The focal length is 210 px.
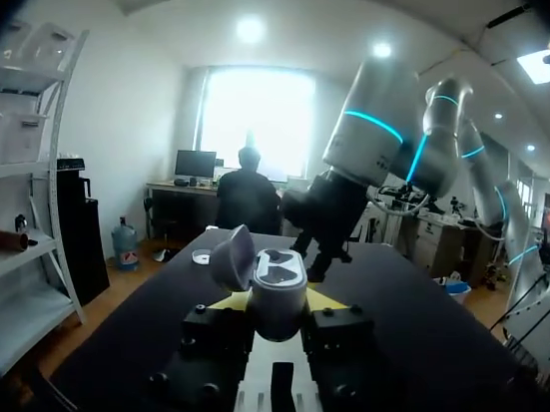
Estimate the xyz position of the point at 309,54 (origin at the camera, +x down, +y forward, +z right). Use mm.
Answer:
(-1952, 2161, 441)

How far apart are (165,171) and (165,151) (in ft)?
0.926

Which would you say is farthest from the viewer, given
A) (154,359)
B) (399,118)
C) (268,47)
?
(268,47)

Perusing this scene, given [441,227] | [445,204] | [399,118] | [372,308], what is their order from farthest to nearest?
[445,204] → [441,227] → [372,308] → [399,118]

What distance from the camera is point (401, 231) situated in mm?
2043

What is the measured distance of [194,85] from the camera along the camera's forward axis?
266.9 cm

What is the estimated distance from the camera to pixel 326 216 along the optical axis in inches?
10.37

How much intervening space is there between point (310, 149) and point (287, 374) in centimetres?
281.4

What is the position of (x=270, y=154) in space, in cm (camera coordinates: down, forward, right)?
(-71.1, 282.1, -6.9)

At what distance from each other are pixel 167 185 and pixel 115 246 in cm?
92.8

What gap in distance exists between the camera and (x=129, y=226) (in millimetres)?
1594

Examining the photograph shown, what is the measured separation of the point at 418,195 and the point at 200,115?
117.51 inches

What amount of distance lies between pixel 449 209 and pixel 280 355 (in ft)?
10.514

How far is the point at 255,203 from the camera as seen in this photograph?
1788 millimetres

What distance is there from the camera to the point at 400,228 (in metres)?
2.061

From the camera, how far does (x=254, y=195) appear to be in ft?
5.868

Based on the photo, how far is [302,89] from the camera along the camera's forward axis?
2.638 meters

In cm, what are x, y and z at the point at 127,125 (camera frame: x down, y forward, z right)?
(-87.3, 172.0, -158.0)

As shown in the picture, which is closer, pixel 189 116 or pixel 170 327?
pixel 170 327

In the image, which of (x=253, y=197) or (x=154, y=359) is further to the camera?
(x=253, y=197)

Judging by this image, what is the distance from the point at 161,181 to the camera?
252.0cm

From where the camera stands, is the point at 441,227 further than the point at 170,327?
Yes

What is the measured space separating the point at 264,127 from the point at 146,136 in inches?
61.86
